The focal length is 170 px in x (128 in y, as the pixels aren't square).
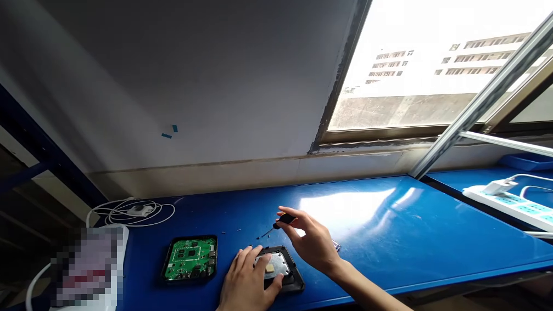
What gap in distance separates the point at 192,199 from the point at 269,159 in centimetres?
31.5

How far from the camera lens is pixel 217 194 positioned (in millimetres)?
572

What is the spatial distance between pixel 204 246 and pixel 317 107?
558 millimetres

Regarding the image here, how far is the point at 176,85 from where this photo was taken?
38.1 cm

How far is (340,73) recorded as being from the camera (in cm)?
50.8

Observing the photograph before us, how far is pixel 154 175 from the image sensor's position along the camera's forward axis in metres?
0.492

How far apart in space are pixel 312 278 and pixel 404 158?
2.326 ft

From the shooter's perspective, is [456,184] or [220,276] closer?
[220,276]

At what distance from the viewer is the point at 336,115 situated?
2.406m

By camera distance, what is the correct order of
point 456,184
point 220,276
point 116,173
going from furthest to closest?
point 456,184, point 116,173, point 220,276

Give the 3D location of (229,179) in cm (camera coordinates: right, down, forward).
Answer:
(-16.6, 11.2, 57.6)

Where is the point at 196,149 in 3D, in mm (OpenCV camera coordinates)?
(-243, -26, 490)

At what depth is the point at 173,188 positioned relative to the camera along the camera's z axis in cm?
52.7

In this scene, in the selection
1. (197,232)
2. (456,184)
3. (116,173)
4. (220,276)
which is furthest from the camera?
(456,184)

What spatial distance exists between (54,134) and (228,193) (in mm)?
539

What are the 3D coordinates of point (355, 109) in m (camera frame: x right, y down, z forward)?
(0.904, -0.724, 2.415)

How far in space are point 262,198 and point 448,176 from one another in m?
0.763

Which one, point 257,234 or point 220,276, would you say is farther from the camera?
point 257,234

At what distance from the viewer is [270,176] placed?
0.628 m

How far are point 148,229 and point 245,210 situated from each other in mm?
272

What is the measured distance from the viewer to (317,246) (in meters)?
0.280

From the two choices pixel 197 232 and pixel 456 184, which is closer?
pixel 197 232

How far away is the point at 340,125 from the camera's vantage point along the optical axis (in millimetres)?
2591
